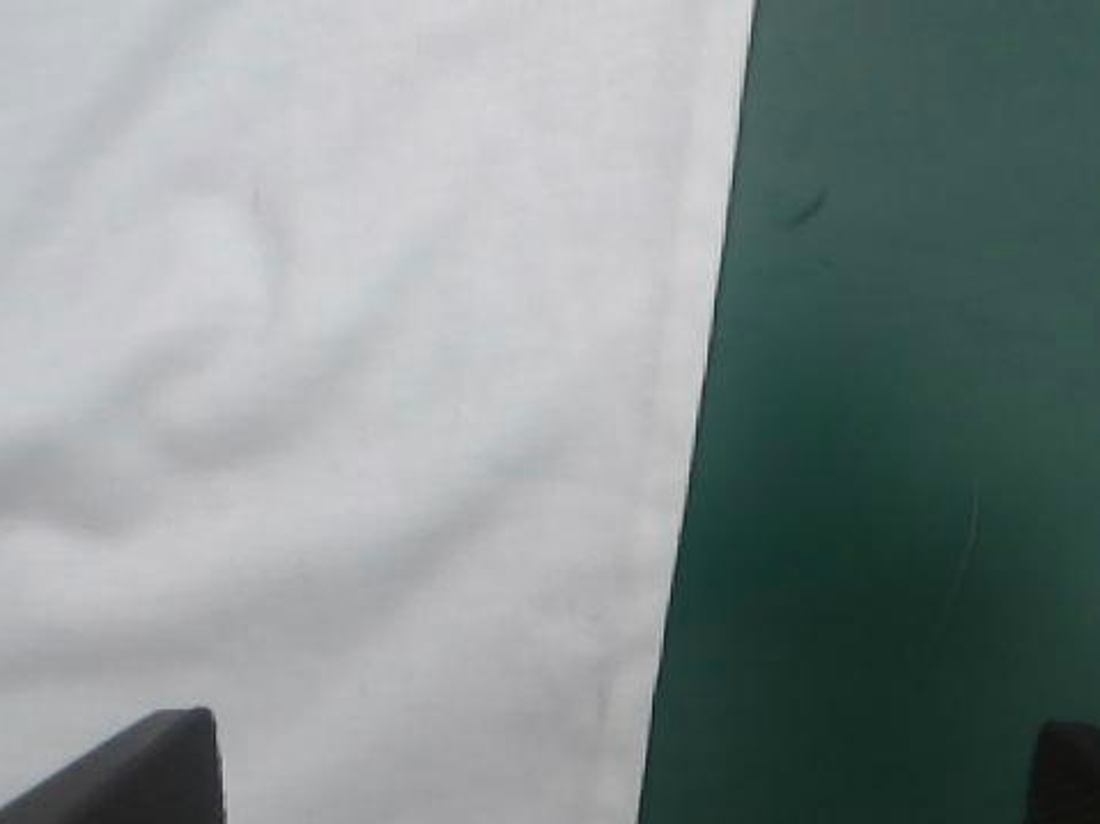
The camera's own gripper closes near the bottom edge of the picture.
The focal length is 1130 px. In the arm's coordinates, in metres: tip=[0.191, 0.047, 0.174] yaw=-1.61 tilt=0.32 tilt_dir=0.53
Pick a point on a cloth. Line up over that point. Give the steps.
Cloth: pixel (297, 311)
Where the gripper would land: (708, 620)
Offset right in the image ≈ -0.082 m
Offset up in the image ≈ 0.058 m
Image right, in the arm's axes = (cos(yaw), sin(yaw)) = (cos(-1.61), sin(-1.61)) = (-0.039, -0.999)
Image up, in the arm's axes = (-sin(yaw), cos(yaw)) = (0.999, -0.039)
Move = offset right × image right + offset up × image up = -0.082 × (-0.039, -0.999) + 0.058 × (0.999, -0.039) = (0.061, 0.080) m
New position = tip + move = (0.191, 0.047) + (0.061, 0.080) = (0.252, 0.127) m
Length of the move = √(0.061² + 0.080²) = 0.101 m
Lined up before the move (within 0.02 m)? 0.101 ≥ 0.02, so no
